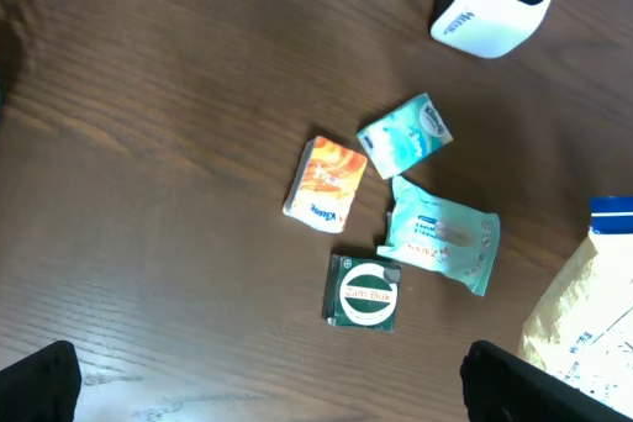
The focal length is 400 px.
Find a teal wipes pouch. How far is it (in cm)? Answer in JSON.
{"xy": [439, 235], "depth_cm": 36.9}
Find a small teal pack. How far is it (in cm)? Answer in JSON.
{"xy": [405, 133], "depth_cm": 36.8}
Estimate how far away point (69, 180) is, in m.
0.331
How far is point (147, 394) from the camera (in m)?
0.340
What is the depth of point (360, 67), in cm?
39.2
